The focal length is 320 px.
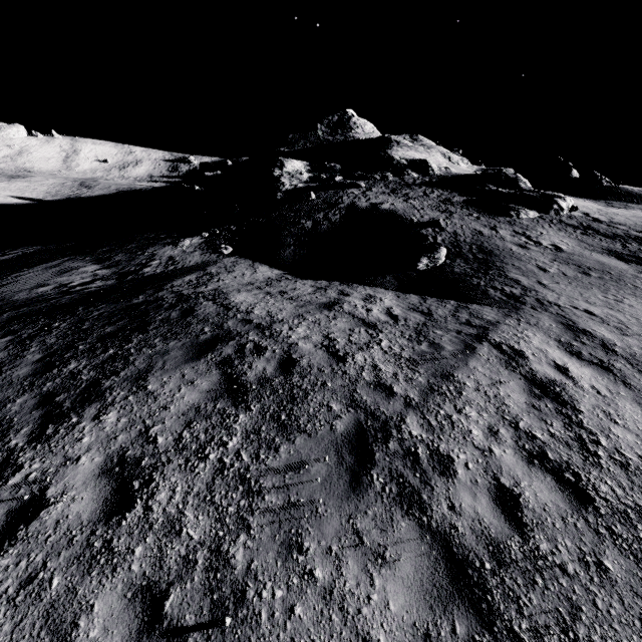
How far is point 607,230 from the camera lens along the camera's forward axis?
19.5 metres

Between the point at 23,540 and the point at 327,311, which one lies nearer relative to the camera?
the point at 23,540

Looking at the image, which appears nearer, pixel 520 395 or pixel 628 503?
pixel 628 503

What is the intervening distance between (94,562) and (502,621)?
414cm

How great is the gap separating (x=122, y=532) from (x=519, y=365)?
7.32 meters

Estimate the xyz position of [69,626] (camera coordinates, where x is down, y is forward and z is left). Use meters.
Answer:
(2.77, 2.91, 2.28)

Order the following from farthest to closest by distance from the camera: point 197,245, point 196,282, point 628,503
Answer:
1. point 197,245
2. point 196,282
3. point 628,503

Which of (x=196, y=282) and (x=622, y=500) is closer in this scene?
(x=622, y=500)

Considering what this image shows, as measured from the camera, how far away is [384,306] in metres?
10.1

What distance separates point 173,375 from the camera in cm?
604

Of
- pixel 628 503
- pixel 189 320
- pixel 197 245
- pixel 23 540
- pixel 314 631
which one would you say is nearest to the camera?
pixel 314 631

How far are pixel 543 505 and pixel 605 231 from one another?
22.3 m

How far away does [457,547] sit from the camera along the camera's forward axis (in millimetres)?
3613

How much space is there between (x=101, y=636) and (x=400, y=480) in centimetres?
338

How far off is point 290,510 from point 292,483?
35cm

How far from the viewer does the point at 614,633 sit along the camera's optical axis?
3.07 meters

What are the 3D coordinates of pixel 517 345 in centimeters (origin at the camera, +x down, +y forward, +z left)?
(58, 756, -462)

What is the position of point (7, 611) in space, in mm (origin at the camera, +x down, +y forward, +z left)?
(2700, 2984, 2914)

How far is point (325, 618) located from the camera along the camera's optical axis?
9.96ft

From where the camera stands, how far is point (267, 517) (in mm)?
3826

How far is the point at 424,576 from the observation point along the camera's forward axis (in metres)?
3.36

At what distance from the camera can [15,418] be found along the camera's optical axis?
5.06m

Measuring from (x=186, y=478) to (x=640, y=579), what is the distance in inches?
209
